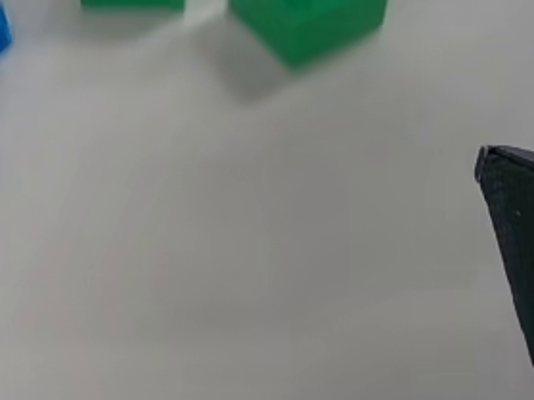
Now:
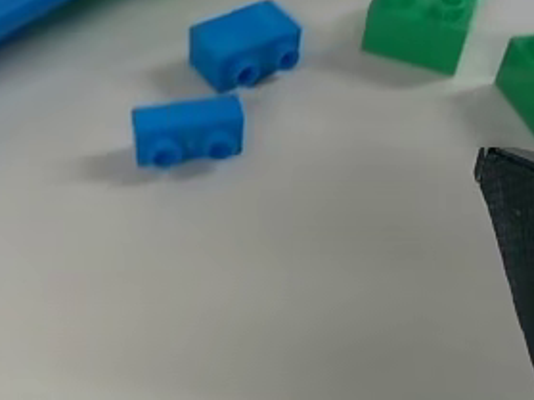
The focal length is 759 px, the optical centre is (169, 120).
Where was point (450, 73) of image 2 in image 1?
[180, 9]
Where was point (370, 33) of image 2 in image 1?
out of view
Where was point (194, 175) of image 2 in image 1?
out of view
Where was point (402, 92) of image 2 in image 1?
[133, 45]
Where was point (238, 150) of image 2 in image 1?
out of view
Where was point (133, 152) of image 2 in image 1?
out of view
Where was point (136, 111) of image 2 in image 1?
out of view
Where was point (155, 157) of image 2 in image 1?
out of view
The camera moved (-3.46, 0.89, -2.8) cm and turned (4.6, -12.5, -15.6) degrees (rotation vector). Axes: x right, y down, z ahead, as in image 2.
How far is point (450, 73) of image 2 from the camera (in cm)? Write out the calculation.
In image 1: (180, 9)
Lens distortion: small
Corrected for the turn = (180, 9) rotated by (-4.6, 12.5, 15.6) degrees = (368, 98)
Shift in x = 368 - 450 = -82 px
Pixels from centre = 368 - 169 = 199 px
Depth = (focal length × move right - pixels from centre × move ahead) / shift = (759 × (-3.46) - 199 × (-2.8)) / (-82) = (-2626.14 - (-557.2)) / (-82) = -2068.94 / (-82) = 25.2 cm
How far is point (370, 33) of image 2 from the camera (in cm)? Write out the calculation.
In image 1: out of view, so can't triangulate
Depth by eye ≈ 25.2 cm
